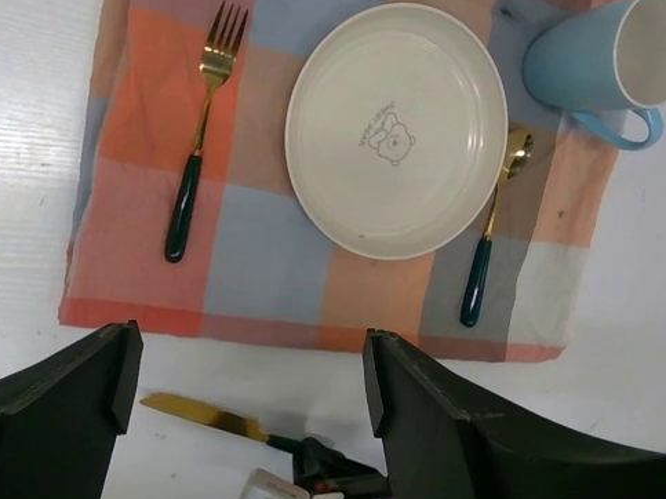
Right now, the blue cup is 384mm from the gripper tips.
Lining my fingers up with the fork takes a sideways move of 49mm left.
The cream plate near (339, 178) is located 317mm from the end effector's fingertips.
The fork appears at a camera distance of 402mm.
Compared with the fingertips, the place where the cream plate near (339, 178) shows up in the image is higher.
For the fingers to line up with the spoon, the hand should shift 198mm right.
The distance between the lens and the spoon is 504mm.
